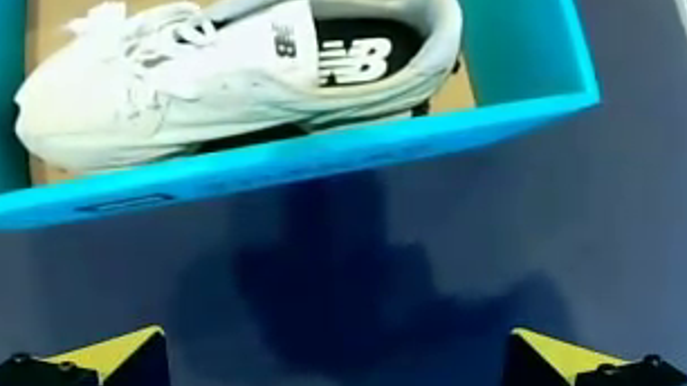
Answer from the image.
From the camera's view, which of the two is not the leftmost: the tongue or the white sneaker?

The tongue.

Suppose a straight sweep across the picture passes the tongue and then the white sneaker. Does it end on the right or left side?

Left.

